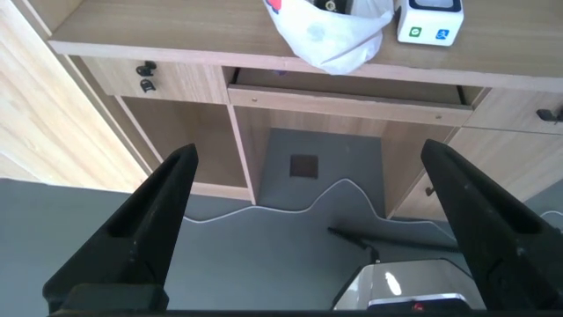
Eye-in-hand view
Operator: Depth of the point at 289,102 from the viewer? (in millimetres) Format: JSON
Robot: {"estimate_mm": 615}
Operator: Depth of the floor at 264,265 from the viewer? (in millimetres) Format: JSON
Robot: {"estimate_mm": 1009}
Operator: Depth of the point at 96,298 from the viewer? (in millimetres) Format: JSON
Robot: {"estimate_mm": 65}
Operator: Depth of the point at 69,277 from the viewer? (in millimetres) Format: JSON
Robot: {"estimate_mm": 72}
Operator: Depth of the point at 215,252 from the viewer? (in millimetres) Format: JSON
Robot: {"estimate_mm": 1035}
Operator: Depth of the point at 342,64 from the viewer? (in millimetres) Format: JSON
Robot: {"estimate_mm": 464}
